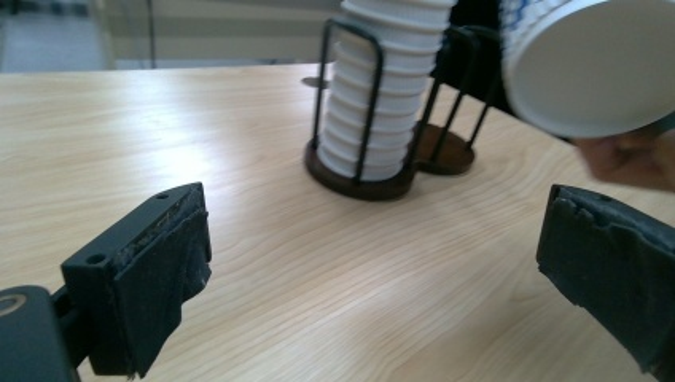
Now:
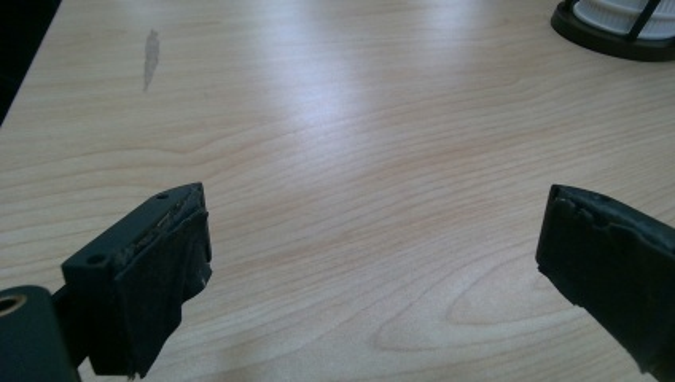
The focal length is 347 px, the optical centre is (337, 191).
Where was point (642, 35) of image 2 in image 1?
[366, 178]
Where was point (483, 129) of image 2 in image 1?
hidden
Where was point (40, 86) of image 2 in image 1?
out of view
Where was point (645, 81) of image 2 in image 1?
[366, 226]
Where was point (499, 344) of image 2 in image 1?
out of view
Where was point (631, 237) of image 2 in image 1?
on the gripper
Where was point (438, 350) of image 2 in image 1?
out of view
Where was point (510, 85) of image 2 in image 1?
[227, 249]
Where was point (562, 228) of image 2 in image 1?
on the gripper
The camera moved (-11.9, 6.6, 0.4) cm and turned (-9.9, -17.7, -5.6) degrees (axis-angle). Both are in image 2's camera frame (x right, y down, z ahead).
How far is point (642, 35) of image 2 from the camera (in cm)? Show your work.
In image 1: (366, 178)
Lens distortion: small
With the camera's turn undone = (366, 178) rotated by (9.9, 17.7, 5.6) degrees = (487, 122)
Disparity in x = 487 − 642 = -155 px
Pixels from centre = 487 − 337 = 150 px
Depth = (focal length × move right − pixels from centre × move ahead) / disparity = (347 × (-11.9) − 150 × 0.4) / (-155) = (-4129.3 − 60) / (-155) = -4189.3 / (-155) = 27.0 cm
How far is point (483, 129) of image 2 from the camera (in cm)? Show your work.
In image 1: hidden, so can't triangulate
Depth by eye ≈ 19.9 cm
